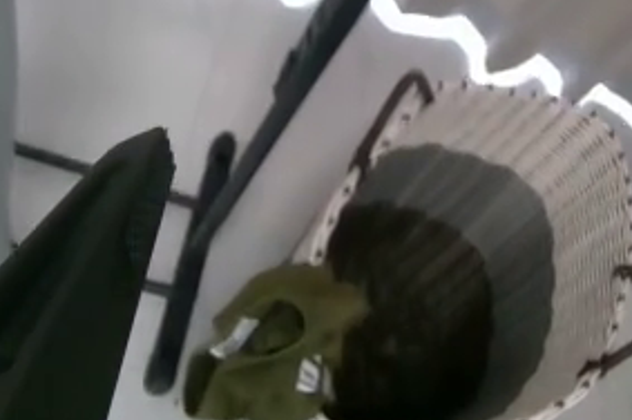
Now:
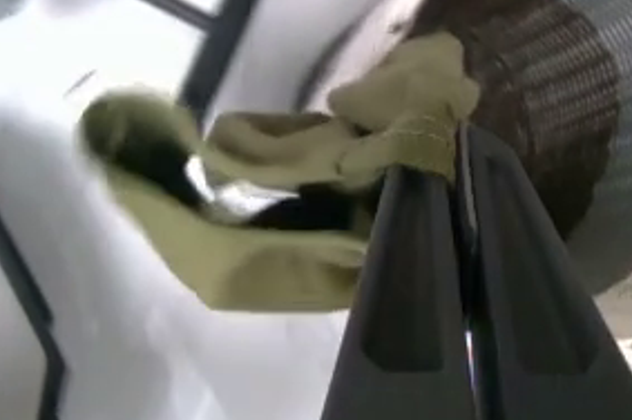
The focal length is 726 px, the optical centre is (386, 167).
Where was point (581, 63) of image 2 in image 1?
[456, 259]
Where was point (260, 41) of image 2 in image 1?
[211, 293]
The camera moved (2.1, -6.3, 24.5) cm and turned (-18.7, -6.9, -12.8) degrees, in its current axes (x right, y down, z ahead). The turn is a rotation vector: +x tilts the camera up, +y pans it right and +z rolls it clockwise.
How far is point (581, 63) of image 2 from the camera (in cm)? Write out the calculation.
Same point in image 1: (456, 259)
Lens distortion: small
Corrected for the turn = (456, 259) rotated by (18.7, 6.9, 12.8) degrees = (551, 45)
Parallax in x = 551 - 581 = -30 px
Pixels from centre = 551 - 386 = 165 px
Depth = (focal length * move right - pixels from centre * move ahead) / parallax = (726 * 2.1 - 165 * 24.5) / (-30) = (1524.6 - 4042.5) / (-30) = -2517.9 / (-30) = 83.9 cm
